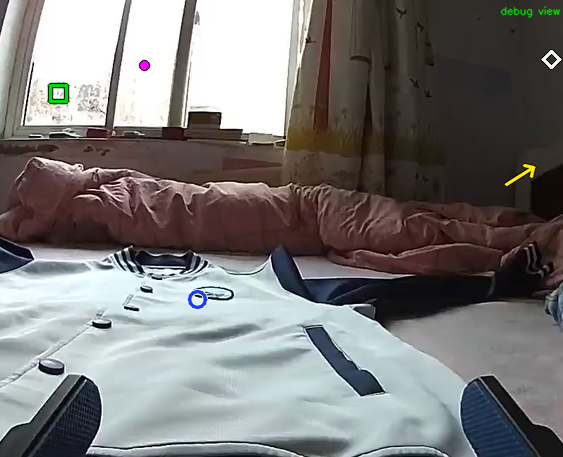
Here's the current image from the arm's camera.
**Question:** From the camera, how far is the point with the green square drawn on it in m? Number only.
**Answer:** 1.60

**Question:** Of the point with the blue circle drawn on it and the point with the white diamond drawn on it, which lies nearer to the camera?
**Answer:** point with the blue circle drawn on it

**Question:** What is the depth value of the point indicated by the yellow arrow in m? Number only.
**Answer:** 1.52

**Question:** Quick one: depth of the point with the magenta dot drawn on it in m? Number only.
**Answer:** 1.64

